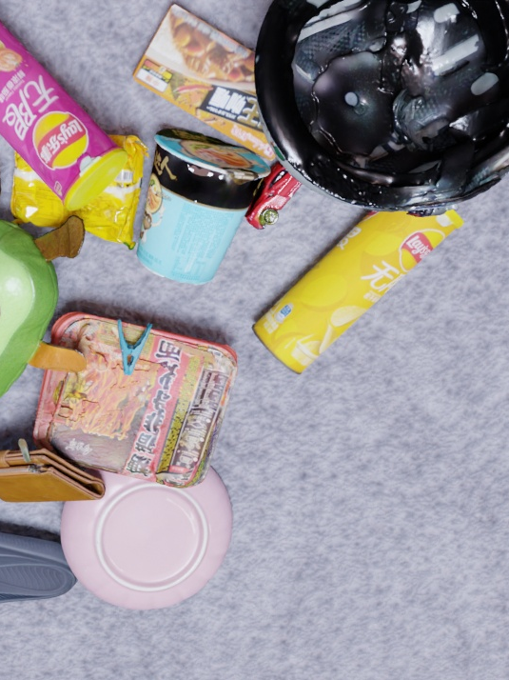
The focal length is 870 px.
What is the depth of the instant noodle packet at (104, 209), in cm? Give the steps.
Edge pixels: (11, 191), (140, 191)
Physical size: about 12.1 cm
Apparent size = 140 - 11 = 129 px
Depth = focal length * physical size / apparent size = 870 * 12.1 / 129 = 81.6 cm
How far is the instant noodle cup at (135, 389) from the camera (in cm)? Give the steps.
Edge pixels: (43, 375), (223, 416)
Physical size: about 18.9 cm
Apparent size = sqrt((223 - 43)^2 + (416 - 375)^2) = 185 px
Depth = focal length * physical size / apparent size = 870 * 18.9 / 185 = 88.9 cm
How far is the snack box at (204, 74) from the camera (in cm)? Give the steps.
Edge pixels: (134, 70), (276, 156)
Physical size: about 15.3 cm
Apparent size = sqrt((276 - 134)^2 + (156 - 70)^2) = 166 px
Depth = focal length * physical size / apparent size = 870 * 15.3 / 166 = 80.2 cm
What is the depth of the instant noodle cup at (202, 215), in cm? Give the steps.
Edge pixels: (218, 139), (172, 280)
Physical size: about 13.8 cm
Apparent size = sqrt((218 - 172)^2 + (280 - 139)^2) = 148 px
Depth = focal length * physical size / apparent size = 870 * 13.8 / 148 = 81.1 cm
